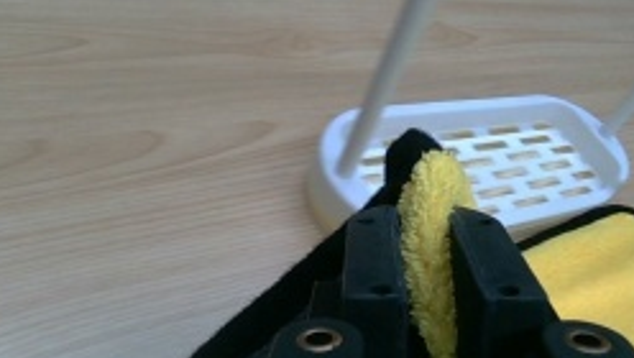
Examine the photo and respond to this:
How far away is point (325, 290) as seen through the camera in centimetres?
9.0

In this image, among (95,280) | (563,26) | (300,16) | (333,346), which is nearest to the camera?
(333,346)

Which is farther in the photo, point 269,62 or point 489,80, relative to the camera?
point 489,80

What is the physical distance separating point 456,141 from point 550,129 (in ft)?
0.220

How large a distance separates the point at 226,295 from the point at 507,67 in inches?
9.45

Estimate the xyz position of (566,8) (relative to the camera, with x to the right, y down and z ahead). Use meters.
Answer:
(0.196, -0.134, 0.430)

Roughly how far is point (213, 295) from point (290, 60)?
14.3 cm

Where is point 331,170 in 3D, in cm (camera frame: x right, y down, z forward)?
(0.6, -0.3, 20.9)

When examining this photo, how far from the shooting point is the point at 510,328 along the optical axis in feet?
0.238

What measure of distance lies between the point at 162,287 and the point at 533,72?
0.270 metres

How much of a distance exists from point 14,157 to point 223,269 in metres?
0.086

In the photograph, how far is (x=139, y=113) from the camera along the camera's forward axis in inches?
9.44

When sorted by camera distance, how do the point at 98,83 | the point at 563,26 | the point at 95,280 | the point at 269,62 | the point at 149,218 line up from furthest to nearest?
the point at 563,26, the point at 269,62, the point at 98,83, the point at 149,218, the point at 95,280

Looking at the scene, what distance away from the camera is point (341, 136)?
0.726ft

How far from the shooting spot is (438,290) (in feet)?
0.299

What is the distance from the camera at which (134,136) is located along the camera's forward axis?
231 millimetres

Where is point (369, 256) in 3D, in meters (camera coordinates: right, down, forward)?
(0.008, 0.012, 0.086)

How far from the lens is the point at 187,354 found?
6.93 inches

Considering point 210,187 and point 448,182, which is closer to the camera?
point 448,182

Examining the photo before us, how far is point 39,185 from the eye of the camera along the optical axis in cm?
20.5

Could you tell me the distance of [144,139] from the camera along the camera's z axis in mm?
231

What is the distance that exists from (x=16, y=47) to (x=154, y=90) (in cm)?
5.8

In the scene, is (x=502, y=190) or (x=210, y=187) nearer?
(x=210, y=187)
